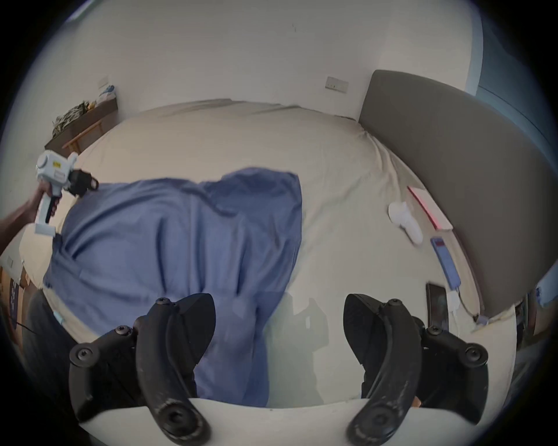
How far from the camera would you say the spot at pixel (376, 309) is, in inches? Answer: 2.7 in, roughly.
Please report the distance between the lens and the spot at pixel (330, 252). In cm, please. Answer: The spot at pixel (330, 252) sits about 28.7 cm away.
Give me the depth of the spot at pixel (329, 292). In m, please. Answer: I'd say 0.238 m.
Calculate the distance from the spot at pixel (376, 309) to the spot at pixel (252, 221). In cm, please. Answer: ~24.5 cm
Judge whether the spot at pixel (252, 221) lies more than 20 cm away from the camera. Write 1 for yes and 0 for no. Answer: 1
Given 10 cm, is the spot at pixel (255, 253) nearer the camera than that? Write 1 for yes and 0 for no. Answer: 0
